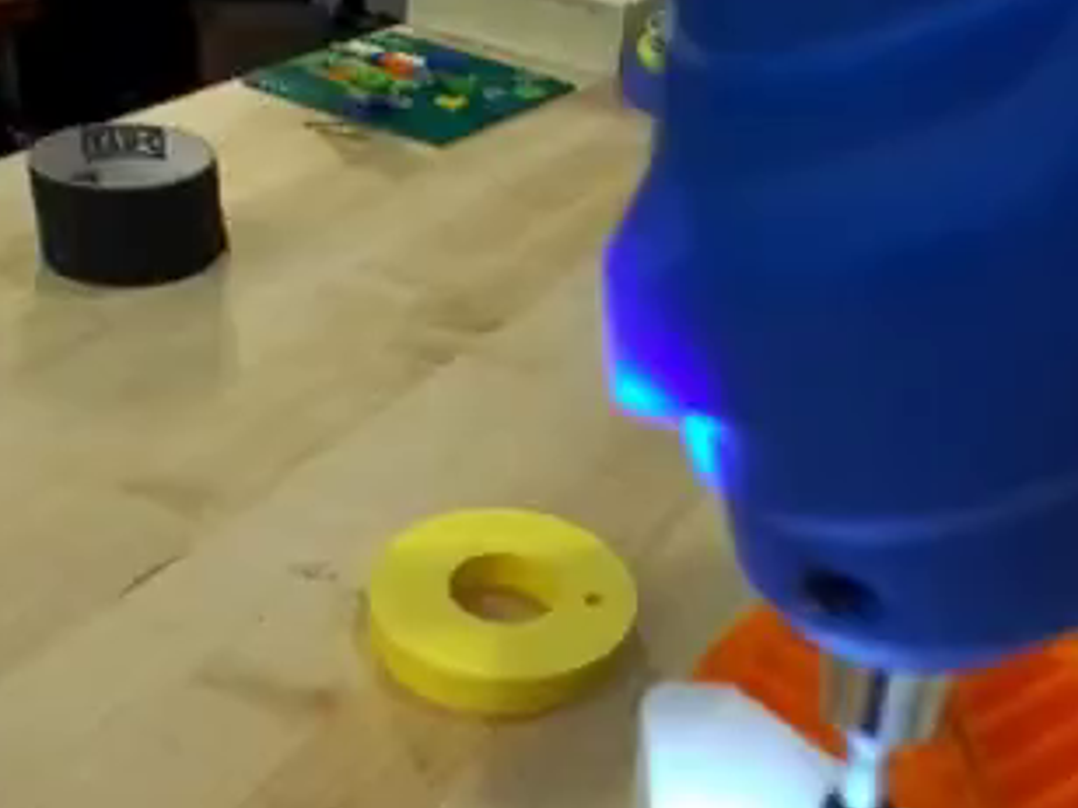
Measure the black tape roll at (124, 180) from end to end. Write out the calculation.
True size ≈ 8.1 cm
Opposite edges: (40, 216), (220, 190)
Size in the image = sqrt((220 - 40)^2 + (216 - 190)^2) = 182 px
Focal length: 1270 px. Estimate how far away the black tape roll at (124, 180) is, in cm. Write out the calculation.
Distance from the camera = focal length * true size / size in the image = 1270 * 8.1 / 182 = 56.5 cm
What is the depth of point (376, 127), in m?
0.801
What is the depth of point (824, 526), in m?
0.116
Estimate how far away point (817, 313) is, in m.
0.101
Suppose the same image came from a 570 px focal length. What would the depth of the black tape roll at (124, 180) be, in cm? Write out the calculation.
Distance from the camera = focal length * true size / size in the image = 570 * 8.1 / 182 = 25.4 cm
